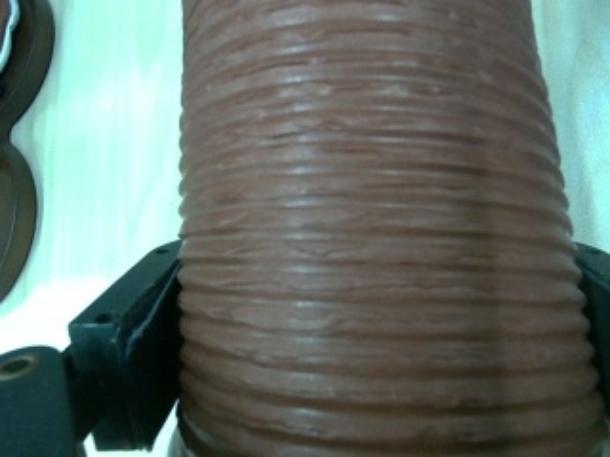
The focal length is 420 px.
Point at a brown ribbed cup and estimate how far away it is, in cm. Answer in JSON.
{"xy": [384, 326], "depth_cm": 5.1}
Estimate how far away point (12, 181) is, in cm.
20.7
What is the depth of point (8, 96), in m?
0.22
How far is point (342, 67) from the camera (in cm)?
5.9
